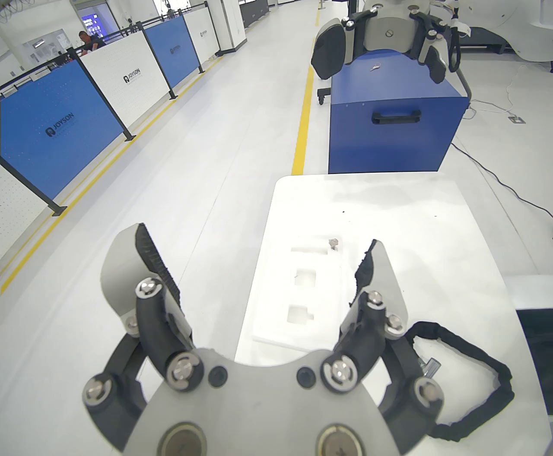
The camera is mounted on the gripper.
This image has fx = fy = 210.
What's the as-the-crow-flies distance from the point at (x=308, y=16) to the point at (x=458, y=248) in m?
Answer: around 8.303 m
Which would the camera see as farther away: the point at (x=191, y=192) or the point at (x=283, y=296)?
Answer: the point at (x=191, y=192)
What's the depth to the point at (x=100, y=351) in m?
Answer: around 1.114 m
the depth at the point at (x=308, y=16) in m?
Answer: around 5.712 m
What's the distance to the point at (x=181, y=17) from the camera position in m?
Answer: around 3.647 m
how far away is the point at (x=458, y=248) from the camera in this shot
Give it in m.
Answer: around 0.505 m
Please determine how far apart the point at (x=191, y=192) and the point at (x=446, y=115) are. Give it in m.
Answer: around 1.752 m
